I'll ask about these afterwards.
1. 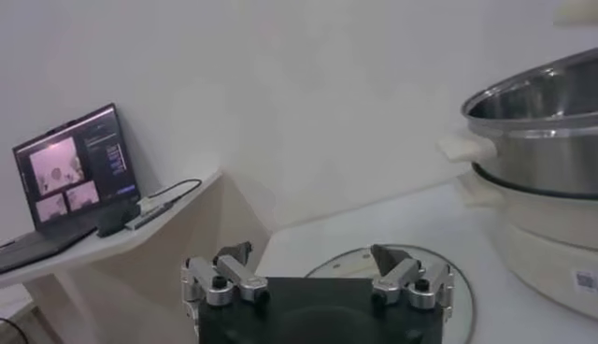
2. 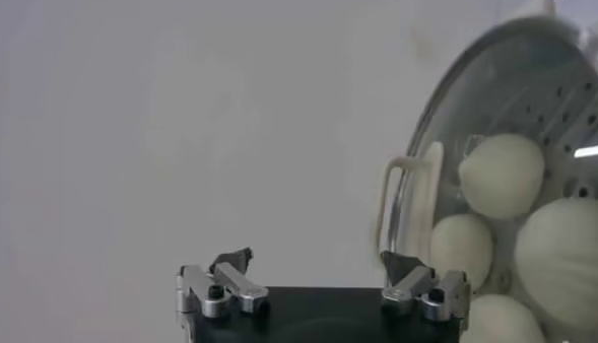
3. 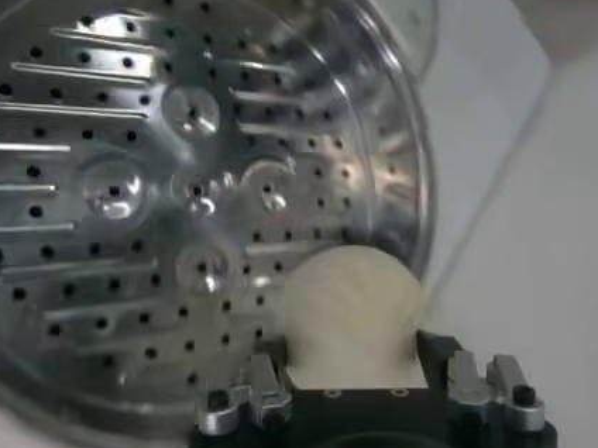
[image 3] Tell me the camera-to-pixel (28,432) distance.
Along the camera's viewing axis, pixel (28,432) is 8.7 inches out.
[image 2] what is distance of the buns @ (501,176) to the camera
The distance between the lens and the buns @ (501,176) is 11.1 inches.
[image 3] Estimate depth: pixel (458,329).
Pixel (458,329) sits 21.1 inches from the camera.
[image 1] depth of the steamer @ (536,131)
Measured from the camera, the steamer @ (536,131) is 10.5 inches away.
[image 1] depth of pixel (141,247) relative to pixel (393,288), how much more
The additional distance from the camera to pixel (141,247), beyond pixel (393,288), is 29.1 inches.
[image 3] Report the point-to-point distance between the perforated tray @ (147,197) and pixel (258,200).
The perforated tray @ (147,197) and pixel (258,200) sit about 3.0 inches from each other.
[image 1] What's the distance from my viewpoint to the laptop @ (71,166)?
Measured from the camera, the laptop @ (71,166) is 32.0 inches away.
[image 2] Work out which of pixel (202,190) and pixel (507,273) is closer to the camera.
Of pixel (202,190) and pixel (507,273), the camera is closer to pixel (507,273).
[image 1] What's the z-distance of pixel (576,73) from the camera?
The range from the camera to pixel (576,73) is 15.9 inches.
